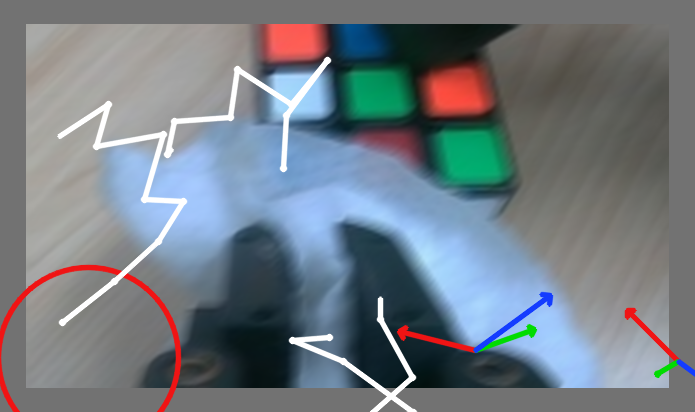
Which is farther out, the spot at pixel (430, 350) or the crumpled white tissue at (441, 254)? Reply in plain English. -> Farther: the crumpled white tissue at (441, 254)
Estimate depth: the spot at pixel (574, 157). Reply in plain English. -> Its depth is about 21.8 centimetres.
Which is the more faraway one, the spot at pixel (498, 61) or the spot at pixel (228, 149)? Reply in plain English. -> The spot at pixel (498, 61) is the more distant one.
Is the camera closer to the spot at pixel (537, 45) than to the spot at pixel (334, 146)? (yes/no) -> No.
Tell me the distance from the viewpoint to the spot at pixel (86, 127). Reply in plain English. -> The spot at pixel (86, 127) sits about 20.3 centimetres away.
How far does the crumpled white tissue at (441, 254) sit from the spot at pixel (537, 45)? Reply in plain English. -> 16.4 centimetres
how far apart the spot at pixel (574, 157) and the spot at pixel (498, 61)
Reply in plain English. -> Estimated: 4.5 centimetres.
